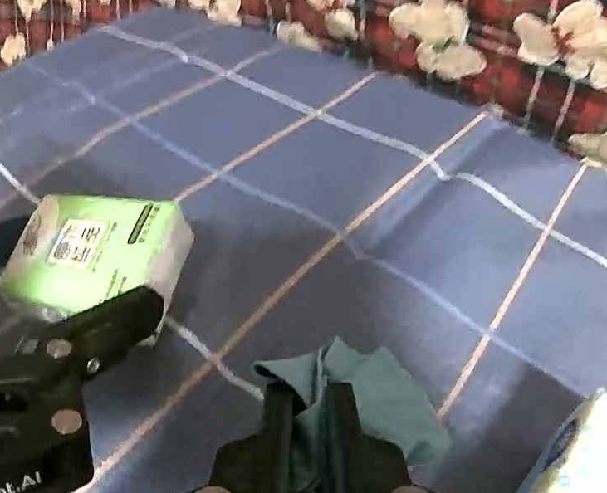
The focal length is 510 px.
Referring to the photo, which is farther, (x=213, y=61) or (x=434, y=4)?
(x=213, y=61)

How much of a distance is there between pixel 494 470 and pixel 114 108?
0.334 meters

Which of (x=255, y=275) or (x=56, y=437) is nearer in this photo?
(x=56, y=437)

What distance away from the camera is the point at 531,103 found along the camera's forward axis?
1.086ft

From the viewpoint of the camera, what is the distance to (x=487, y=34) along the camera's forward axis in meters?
0.316

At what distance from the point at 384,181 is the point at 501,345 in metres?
0.122

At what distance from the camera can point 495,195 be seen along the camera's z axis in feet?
0.977

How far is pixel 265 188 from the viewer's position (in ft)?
0.953

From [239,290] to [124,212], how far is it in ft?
0.242

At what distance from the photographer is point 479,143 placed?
0.335 meters

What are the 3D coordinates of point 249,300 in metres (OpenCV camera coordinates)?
(-0.025, 0.025, 0.232)

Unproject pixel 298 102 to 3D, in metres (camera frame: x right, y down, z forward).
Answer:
(-0.004, -0.105, 0.363)

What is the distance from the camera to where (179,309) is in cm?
22.5

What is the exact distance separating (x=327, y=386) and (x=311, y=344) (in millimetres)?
101

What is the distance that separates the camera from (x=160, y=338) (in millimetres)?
214

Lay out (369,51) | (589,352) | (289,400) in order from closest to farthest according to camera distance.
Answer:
(289,400) → (589,352) → (369,51)

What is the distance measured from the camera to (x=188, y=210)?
274mm

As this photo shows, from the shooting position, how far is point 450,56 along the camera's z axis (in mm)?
347

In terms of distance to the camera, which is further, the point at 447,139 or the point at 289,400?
the point at 447,139

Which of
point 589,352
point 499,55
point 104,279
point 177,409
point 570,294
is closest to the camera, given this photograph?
point 104,279

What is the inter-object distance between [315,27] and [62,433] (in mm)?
395

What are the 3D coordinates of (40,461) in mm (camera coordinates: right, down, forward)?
(-57, 46, 92)

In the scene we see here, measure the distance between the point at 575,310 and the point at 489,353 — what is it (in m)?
0.063
